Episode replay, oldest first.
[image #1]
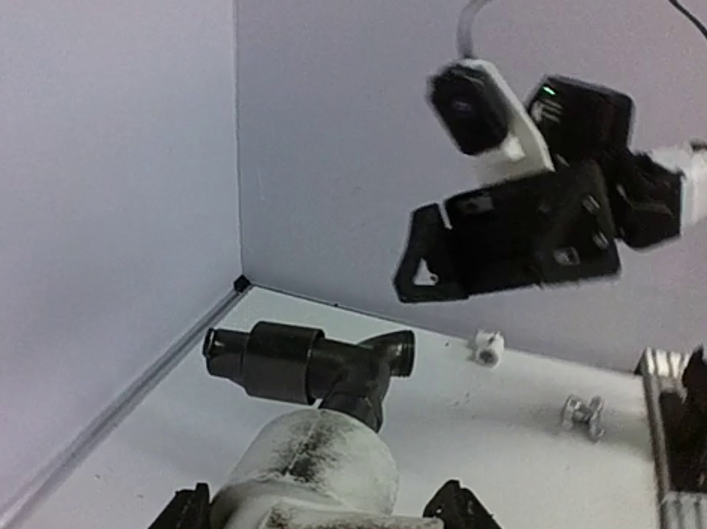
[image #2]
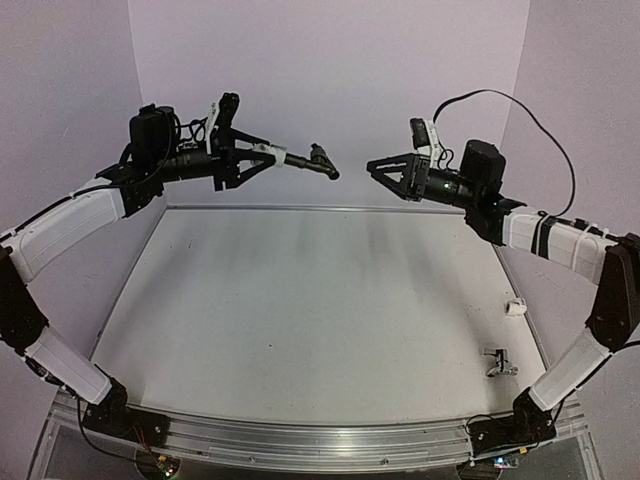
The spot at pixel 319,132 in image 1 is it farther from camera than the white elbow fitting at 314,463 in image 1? yes
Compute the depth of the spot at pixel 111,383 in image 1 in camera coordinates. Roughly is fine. roughly 26 inches
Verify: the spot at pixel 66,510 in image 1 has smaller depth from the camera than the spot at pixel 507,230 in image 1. no
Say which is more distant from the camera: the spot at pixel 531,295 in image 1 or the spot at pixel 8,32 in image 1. the spot at pixel 531,295 in image 1
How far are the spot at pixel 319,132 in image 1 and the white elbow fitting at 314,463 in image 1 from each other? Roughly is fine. roughly 29 inches
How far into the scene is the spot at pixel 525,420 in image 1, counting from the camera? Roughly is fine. roughly 26 inches
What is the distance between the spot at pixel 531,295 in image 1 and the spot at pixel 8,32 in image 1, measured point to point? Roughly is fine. roughly 31 inches
